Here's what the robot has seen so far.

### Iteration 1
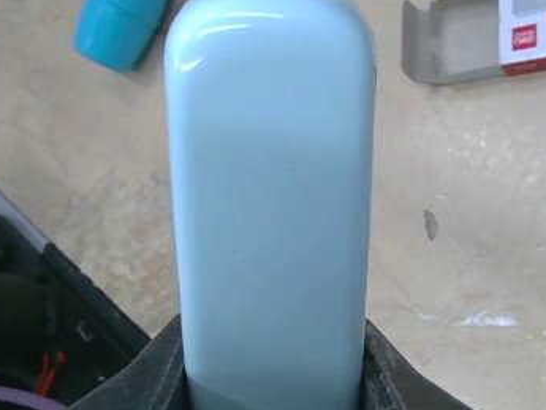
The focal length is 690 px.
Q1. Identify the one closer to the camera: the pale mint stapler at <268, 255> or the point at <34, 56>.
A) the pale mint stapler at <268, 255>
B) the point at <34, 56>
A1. A)

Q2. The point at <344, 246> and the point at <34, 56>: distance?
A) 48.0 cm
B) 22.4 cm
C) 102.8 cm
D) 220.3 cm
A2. A)

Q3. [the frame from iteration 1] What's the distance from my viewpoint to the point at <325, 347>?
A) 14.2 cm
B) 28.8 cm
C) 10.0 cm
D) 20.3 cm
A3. C)

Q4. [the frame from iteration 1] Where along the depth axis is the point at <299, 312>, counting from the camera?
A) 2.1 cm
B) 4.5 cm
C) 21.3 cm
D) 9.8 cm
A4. D)


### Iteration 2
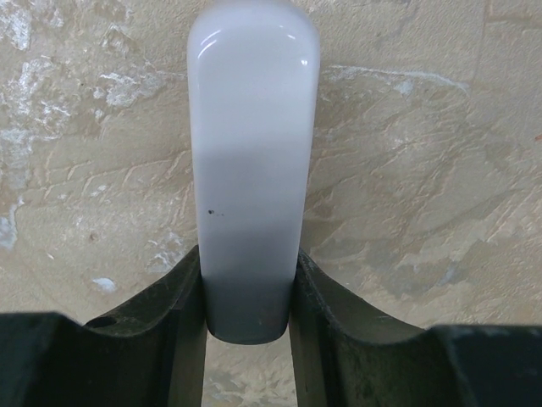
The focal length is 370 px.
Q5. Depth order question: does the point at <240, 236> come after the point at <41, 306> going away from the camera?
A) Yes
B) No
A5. B)


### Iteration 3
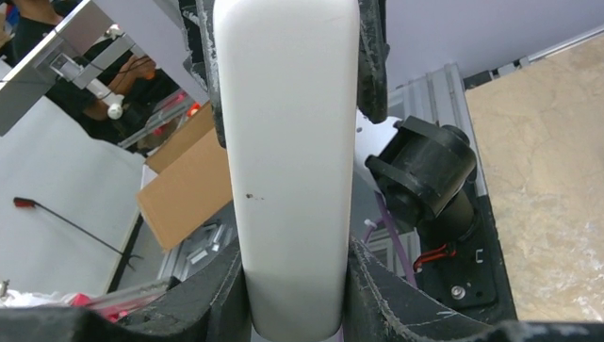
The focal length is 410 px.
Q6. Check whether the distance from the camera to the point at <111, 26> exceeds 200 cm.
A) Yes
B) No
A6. B)

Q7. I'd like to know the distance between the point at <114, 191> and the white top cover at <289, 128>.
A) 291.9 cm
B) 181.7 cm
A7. A)

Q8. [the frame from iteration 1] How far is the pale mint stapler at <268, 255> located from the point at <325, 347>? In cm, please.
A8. 1.7 cm.

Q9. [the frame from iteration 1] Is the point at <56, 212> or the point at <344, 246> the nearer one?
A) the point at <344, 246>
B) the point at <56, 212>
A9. A)


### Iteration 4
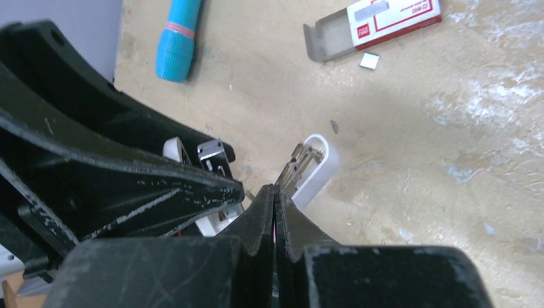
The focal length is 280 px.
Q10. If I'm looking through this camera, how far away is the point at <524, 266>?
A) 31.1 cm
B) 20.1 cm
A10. B)

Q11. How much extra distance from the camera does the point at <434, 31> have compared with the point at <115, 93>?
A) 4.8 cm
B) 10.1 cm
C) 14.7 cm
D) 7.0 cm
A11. D)

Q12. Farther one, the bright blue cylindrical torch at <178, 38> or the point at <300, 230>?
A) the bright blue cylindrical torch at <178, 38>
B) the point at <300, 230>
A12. A)

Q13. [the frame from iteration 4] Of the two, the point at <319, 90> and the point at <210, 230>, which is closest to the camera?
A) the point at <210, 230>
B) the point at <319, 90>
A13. A)


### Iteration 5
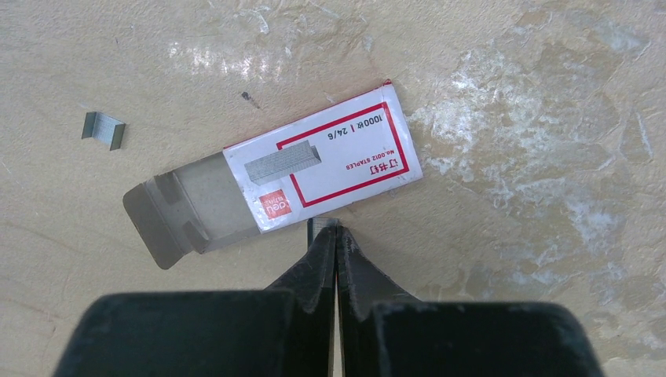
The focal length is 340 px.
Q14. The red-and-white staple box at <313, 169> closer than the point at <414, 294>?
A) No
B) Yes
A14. B)

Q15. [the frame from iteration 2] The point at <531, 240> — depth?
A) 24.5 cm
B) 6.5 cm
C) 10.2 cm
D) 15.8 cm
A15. D)


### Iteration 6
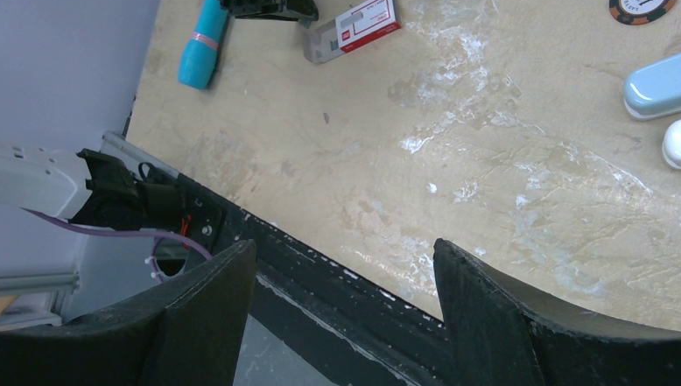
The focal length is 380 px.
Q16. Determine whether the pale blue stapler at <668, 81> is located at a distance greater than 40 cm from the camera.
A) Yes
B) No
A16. B)

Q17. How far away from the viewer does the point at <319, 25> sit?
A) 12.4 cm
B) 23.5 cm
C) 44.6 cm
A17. C)

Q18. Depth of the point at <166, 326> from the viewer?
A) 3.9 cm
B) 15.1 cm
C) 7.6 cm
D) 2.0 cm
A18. C)

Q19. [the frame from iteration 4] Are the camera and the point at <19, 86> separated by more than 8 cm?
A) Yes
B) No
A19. A)

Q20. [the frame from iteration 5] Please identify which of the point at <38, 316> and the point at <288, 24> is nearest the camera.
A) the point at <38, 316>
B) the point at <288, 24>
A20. B)

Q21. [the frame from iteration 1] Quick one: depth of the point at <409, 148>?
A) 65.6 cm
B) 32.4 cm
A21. B)

